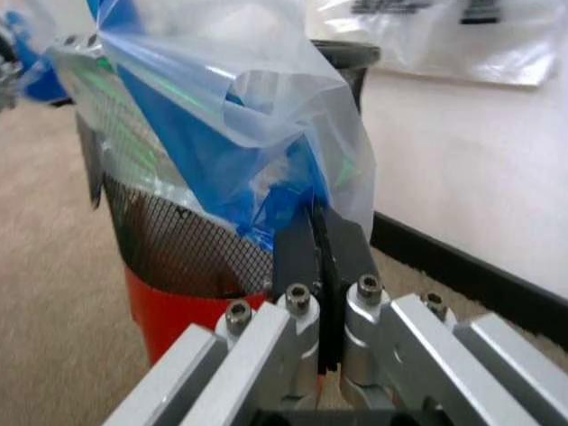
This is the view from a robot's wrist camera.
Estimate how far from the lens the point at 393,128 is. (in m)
About 0.454 m.
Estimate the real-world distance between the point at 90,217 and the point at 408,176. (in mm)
About 624 mm, straight-line.
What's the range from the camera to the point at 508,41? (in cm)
32.7 cm or so.
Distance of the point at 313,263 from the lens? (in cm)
10.2 cm from the camera.
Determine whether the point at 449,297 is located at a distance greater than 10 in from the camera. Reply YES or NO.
YES
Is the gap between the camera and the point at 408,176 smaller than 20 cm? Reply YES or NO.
NO
